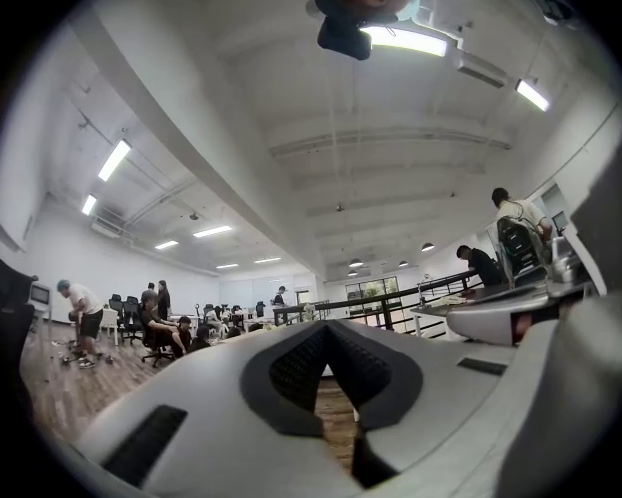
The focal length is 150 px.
### How far does the camera sit from the surface at (192, 198)? Roughly is fine.
3.1 meters.

### Where along the depth axis is the surface at (218, 205), counting from the camera? Roughly is fine.
3.6 meters.

### Less than 9 meters from the camera: is that where the surface at (349, 239) is? Return a boolean.
True

### Checking: how far is the surface at (181, 304) from my camera right now? Roughly is fine.
4.8 meters.

### What's the z-distance of the surface at (385, 255) from the camera? Roughly is fine.
7.0 meters.

### For this photo, is the surface at (247, 245) or the surface at (207, 239) closer to the camera?
The surface at (207, 239).

